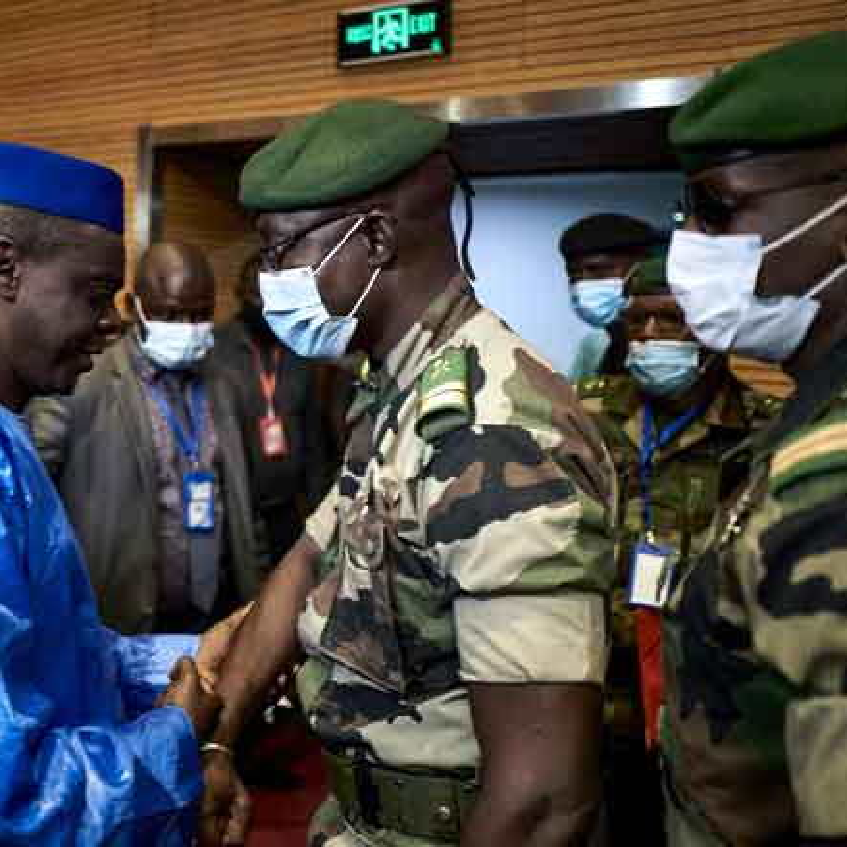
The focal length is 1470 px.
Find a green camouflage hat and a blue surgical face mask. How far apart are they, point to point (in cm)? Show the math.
Green camouflage hat: at (339, 154), depth ≈ 156.4 cm
Blue surgical face mask: at (310, 308), depth ≈ 163.6 cm
Offset in the image plane ≈ 16.1 cm
Depth offset = 163.6 - 156.4 = 7.2 cm
Distance = √(offset in the image plane² + depth offset²) = √(16.1² + 7.2²) = 17.6 cm
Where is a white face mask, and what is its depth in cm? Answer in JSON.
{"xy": [734, 295], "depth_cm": 133.4}
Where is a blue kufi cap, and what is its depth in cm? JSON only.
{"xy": [41, 183], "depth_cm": 161.2}
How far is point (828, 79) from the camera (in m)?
1.27
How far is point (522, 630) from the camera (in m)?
1.35
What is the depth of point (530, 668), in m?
1.34
